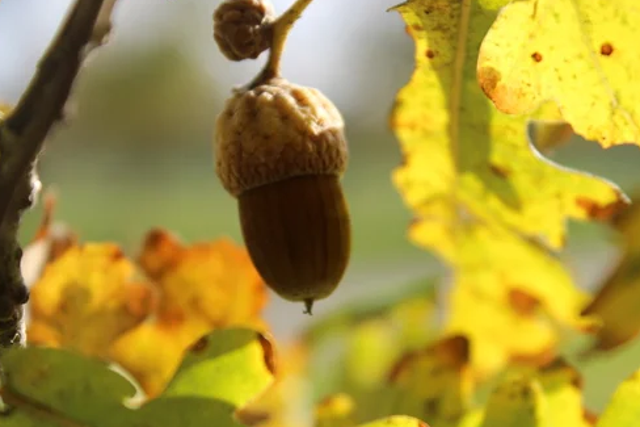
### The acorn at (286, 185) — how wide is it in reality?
That'd be about 1.4 centimeters.

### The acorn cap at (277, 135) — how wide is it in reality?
That'd be about 1.6 centimeters.

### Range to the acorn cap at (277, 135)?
I'd say 19.1 centimeters.

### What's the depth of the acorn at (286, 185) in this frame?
The acorn at (286, 185) sits about 19.1 centimeters away.

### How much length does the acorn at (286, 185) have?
That's around 2.8 centimeters.

